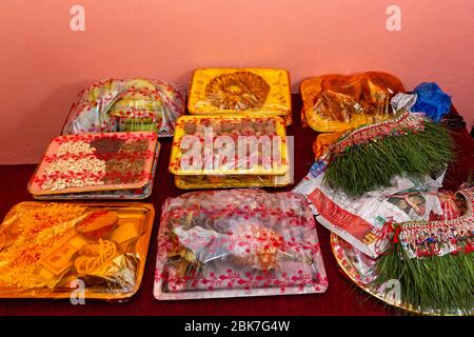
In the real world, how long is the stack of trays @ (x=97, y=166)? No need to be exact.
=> 0.4 metres
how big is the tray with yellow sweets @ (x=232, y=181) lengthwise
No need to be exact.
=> 0.4 metres
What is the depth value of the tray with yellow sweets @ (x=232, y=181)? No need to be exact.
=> 2.1 metres
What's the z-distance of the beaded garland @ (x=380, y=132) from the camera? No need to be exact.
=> 2.0 metres
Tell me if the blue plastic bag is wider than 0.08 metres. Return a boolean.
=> true
